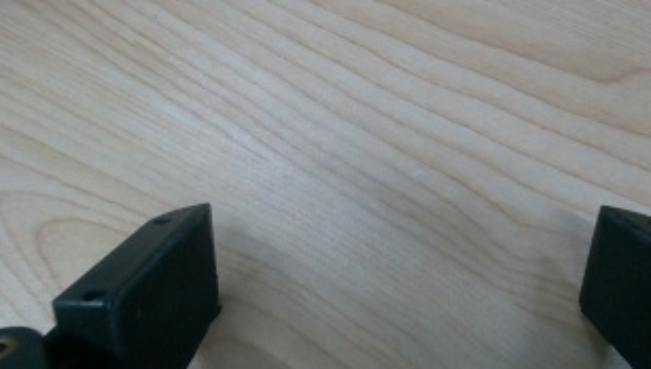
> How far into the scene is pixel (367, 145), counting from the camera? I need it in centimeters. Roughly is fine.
It's 12 cm away.
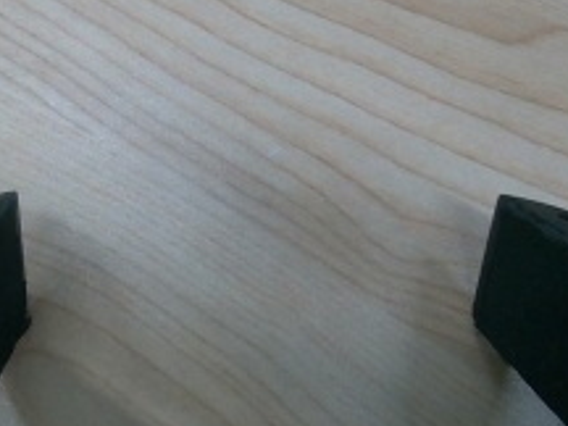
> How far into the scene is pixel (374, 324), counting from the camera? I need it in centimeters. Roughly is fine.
It's 10 cm away.
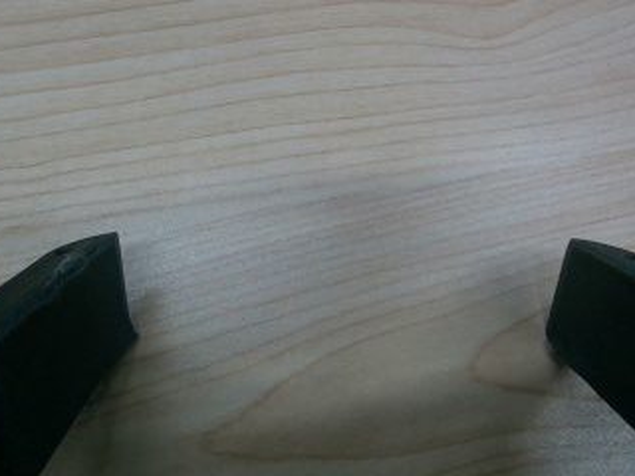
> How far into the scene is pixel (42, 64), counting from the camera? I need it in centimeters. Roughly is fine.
It's 12 cm away.
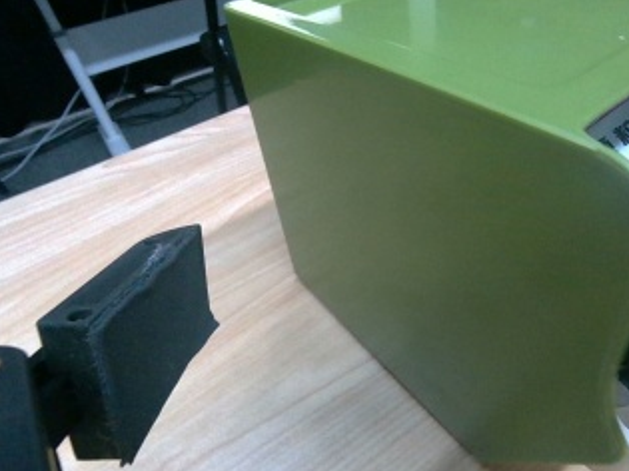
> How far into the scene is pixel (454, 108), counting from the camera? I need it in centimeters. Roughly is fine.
It's 8 cm away.
